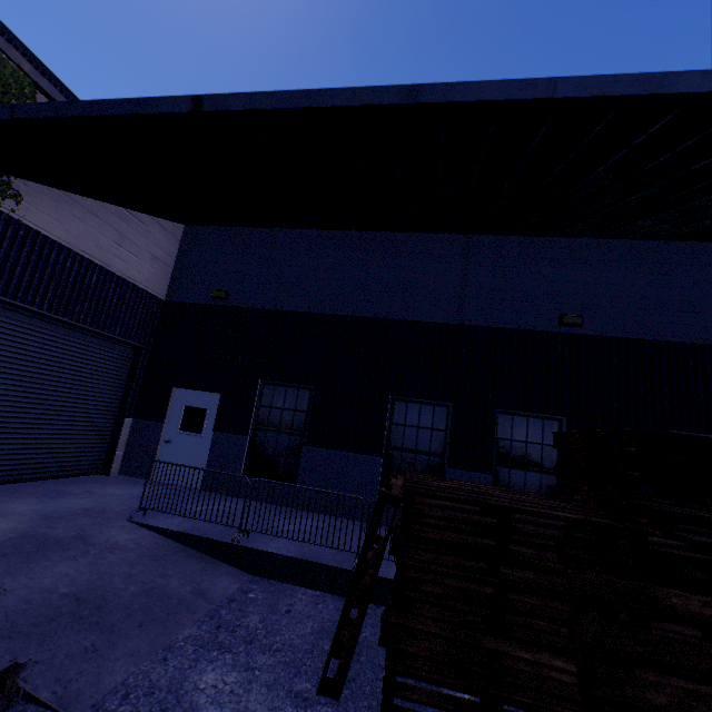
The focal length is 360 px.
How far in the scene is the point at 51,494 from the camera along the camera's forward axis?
693 cm

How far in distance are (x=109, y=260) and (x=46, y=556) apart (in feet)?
22.2

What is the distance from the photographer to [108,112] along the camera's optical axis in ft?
13.0

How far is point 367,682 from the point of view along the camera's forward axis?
3.54 m

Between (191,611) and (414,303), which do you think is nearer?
(191,611)

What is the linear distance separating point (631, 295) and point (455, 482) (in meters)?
7.03

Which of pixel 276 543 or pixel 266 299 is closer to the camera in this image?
pixel 276 543

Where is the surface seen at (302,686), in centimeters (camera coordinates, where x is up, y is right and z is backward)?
(-312, -51, -336)

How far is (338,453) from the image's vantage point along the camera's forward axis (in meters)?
8.73

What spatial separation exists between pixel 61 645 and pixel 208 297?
849cm

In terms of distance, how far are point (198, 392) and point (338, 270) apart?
5.12 m

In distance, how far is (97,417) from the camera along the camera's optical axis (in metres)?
9.02

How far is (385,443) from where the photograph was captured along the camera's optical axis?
8648 millimetres

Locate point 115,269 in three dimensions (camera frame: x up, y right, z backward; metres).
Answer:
(2.15, -6.01, -8.88)

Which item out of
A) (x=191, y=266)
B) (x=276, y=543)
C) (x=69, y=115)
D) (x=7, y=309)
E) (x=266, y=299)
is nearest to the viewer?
(x=69, y=115)

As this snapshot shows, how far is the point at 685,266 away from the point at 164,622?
11.9 meters

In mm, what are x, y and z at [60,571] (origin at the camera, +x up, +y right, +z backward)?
(-2598, -3565, -4297)

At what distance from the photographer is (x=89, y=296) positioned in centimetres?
830

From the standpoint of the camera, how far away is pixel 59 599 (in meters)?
3.85

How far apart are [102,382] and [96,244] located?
11.1 feet

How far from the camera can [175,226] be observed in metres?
10.7

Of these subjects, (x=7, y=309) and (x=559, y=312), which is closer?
(x=7, y=309)

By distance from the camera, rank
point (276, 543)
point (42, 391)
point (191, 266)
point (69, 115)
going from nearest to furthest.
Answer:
point (69, 115)
point (276, 543)
point (42, 391)
point (191, 266)
